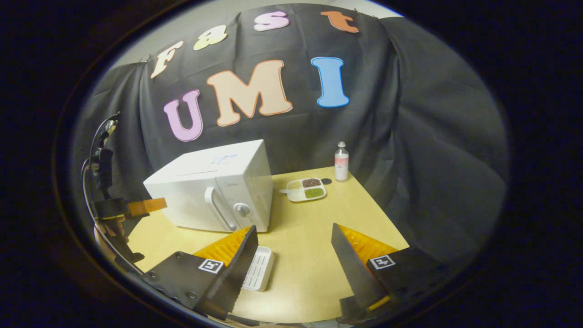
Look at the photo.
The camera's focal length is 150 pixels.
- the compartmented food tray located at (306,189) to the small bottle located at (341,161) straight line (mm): 191
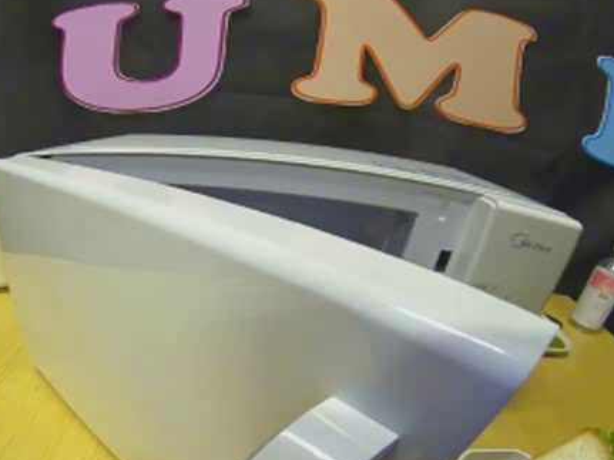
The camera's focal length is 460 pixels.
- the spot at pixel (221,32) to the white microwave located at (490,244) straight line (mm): 529
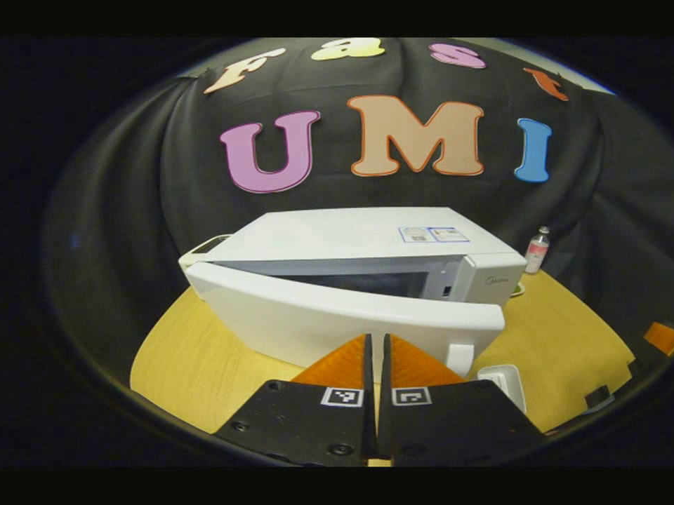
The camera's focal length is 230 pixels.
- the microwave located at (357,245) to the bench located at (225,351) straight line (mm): 382
